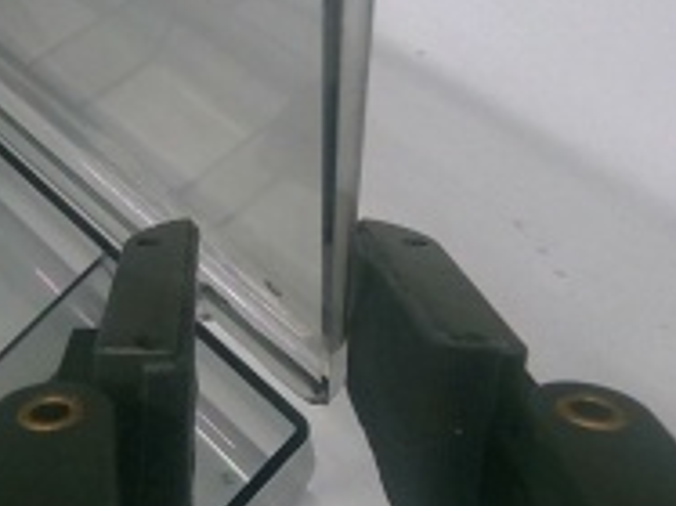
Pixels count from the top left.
Does the point at (634,471) or the point at (475,251) sit farther from the camera?
the point at (475,251)

Where along the depth axis is the point at (305,374), counting from the camera?
roughly 4.8 inches

Estimate the distance from the camera to the point at (562,37).
roughly 8.5 inches

Need depth of the point at (406,63) from the camera.
roughly 8.4 inches

